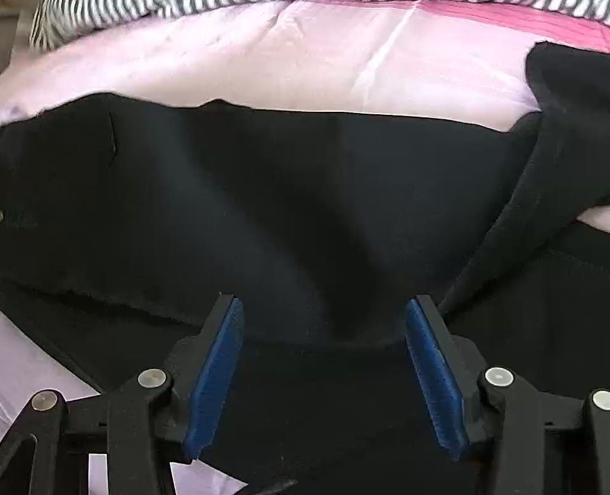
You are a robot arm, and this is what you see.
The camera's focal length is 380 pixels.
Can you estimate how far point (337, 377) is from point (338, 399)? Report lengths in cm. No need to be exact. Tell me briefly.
roughly 1 cm
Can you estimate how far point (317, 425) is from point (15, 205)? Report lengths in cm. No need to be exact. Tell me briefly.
roughly 31 cm
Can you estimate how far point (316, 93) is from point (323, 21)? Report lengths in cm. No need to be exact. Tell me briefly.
roughly 13 cm
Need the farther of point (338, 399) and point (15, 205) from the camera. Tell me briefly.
The farther one is point (15, 205).
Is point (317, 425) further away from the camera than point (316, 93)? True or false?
False
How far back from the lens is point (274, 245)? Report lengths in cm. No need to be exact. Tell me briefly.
I'd estimate 22 cm.
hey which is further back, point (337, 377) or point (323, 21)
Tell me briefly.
Point (323, 21) sits farther back.
